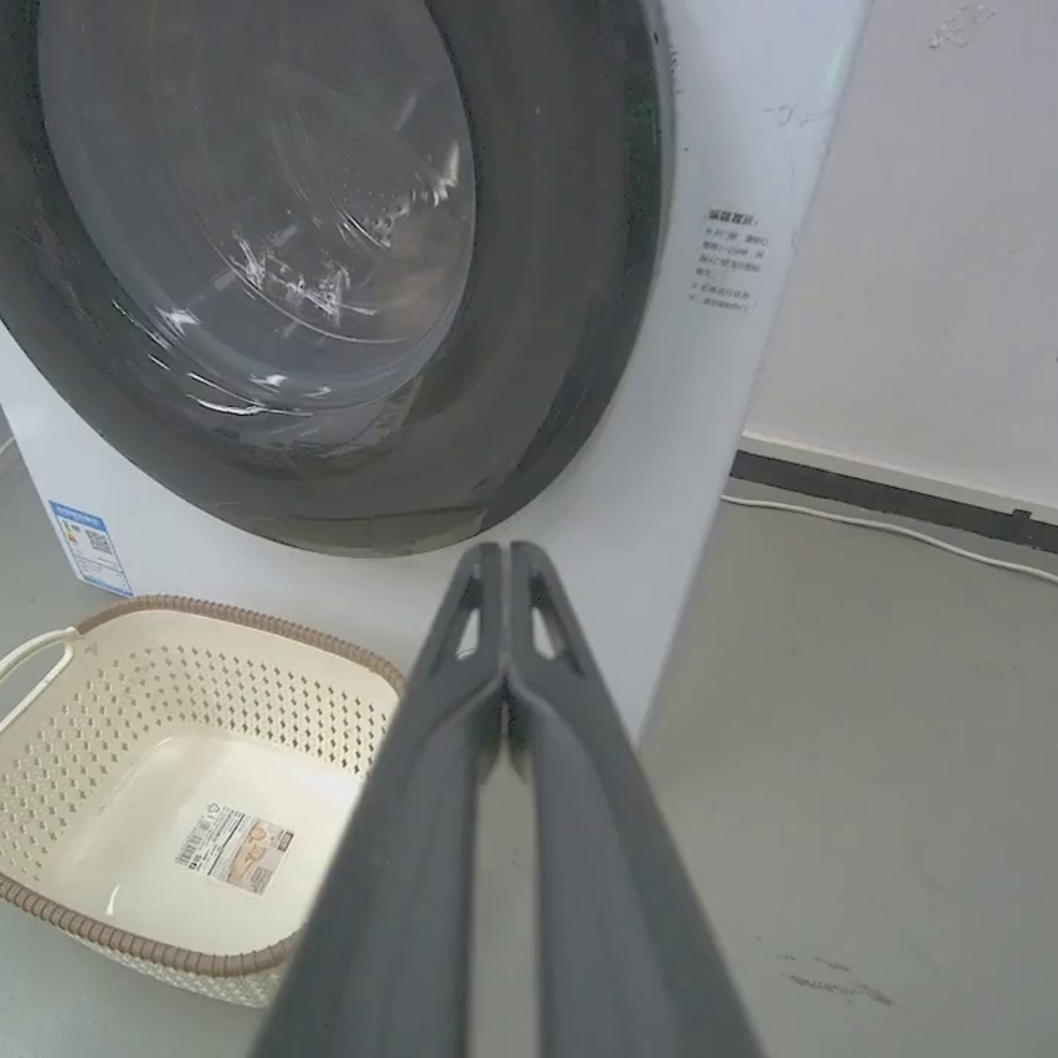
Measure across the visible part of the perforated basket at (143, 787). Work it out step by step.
Real size ≈ 25.3 cm
Opposite edges: (79, 940), (221, 607)
Size in the image = sqrt((221 - 79)^2 + (940 - 607)^2) = 362 px
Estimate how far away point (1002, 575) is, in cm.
88.4
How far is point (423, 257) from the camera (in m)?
0.443
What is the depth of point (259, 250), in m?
0.491
